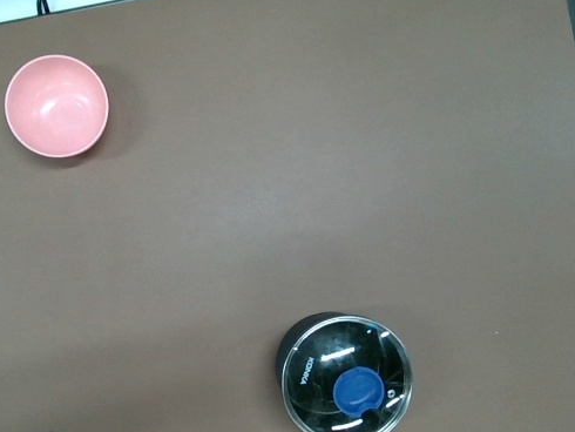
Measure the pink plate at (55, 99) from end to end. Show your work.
True size ≈ 13.6 cm
Edge pixels: (5, 106), (108, 106)
Apparent size = 108 - 5 = 103 px
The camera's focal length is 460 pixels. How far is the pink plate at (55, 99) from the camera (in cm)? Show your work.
Depth = focal length * true size / apparent size = 460 * 13.6 / 103 = 60.7 cm
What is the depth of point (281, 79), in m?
0.654
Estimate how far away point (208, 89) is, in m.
0.652
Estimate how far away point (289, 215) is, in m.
0.661
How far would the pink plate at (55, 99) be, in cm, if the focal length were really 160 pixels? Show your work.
Depth = focal length * true size / apparent size = 160 * 13.6 / 103 = 21.1 cm
